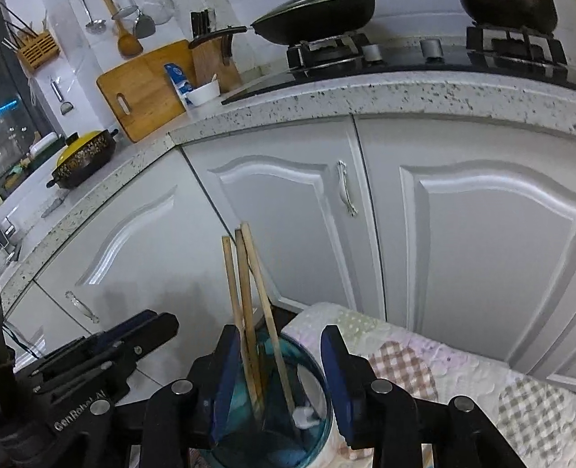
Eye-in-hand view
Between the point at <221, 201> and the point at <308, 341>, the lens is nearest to the point at <308, 341>.
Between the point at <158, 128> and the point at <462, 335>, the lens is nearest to the point at <462, 335>.
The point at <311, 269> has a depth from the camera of 0.71 m.
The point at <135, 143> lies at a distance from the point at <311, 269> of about 0.68 m.
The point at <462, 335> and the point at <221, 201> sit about 0.69 m from each other.
